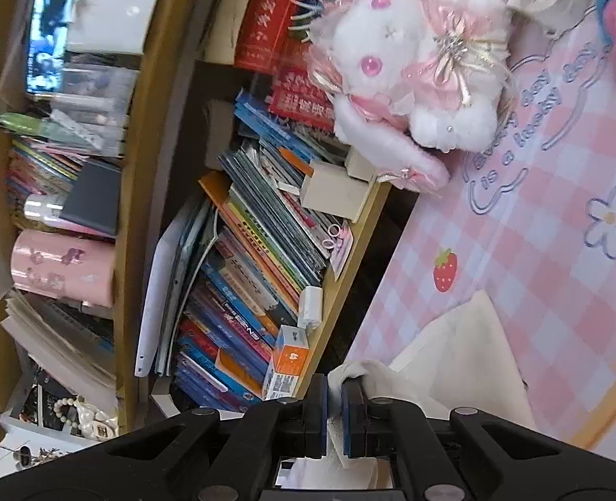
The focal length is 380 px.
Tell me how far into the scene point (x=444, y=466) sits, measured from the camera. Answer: Around 2.3 in
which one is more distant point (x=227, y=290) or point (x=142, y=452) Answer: Point (x=227, y=290)
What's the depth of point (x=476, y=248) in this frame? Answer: Around 11.8 in
